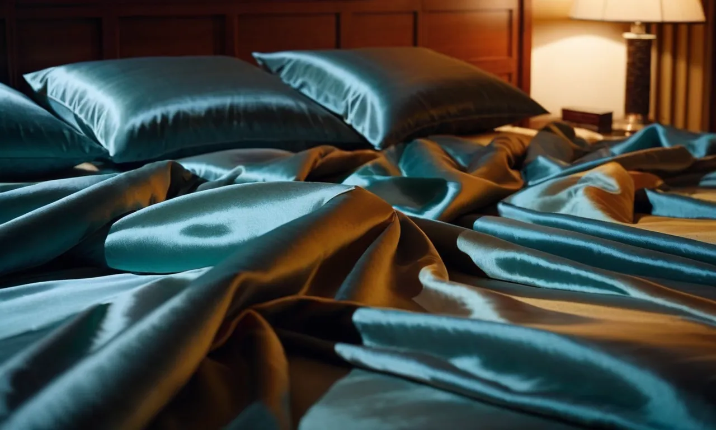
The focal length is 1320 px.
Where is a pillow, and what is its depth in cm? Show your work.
Location: (185, 107)
Opposite edges: (28, 82), (363, 142)
Apparent span = sqrt((363 - 28)**2 + (142 - 82)**2) = 340 px
Real span ~ 64.0 cm
Distance from the camera = focal length * real span / apparent span = 1320 * 64.0 / 340 = 248.5 cm
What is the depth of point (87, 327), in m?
1.647
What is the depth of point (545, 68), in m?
3.609
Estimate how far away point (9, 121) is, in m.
2.290
